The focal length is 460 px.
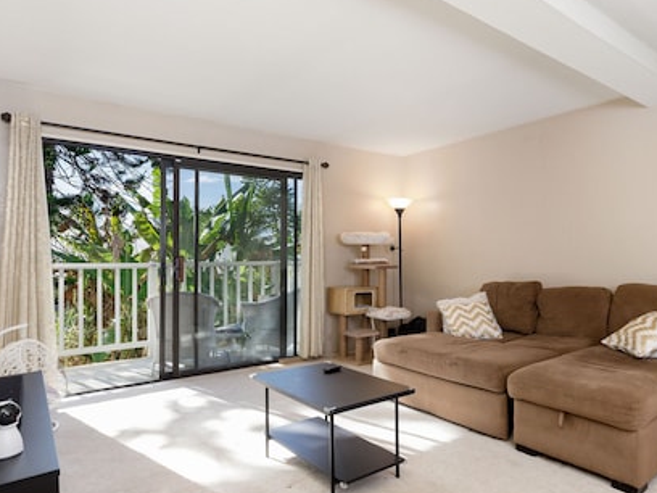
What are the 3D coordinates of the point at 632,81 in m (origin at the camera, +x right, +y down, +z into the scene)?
(1.92, -1.05, 2.69)

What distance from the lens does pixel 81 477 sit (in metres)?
2.38

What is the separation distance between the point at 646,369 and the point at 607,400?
0.44 meters

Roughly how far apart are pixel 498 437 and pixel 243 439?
1491mm

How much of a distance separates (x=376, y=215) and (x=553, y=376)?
10.9 ft

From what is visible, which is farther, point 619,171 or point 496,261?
point 496,261

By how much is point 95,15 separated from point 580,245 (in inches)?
141

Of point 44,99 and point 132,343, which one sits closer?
point 44,99

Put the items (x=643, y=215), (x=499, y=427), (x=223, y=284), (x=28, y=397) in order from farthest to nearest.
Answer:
(x=223, y=284) → (x=643, y=215) → (x=499, y=427) → (x=28, y=397)

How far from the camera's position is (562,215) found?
368cm

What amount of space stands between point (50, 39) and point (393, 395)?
279 centimetres

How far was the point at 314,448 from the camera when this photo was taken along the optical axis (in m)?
2.32

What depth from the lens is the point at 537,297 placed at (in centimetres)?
362

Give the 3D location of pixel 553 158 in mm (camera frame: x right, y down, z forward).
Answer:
(1963, -765, 3772)

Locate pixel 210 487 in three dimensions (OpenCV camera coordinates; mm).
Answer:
(-538, 1129, 2185)

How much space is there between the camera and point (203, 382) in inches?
158

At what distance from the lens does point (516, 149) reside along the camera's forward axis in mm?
4102

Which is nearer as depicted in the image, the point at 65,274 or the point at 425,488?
the point at 425,488

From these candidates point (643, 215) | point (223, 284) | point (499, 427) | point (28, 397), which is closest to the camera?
point (28, 397)

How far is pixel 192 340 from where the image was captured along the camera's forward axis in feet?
14.1

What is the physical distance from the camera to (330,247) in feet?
16.4

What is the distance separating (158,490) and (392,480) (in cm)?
108

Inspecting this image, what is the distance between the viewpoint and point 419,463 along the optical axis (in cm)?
229
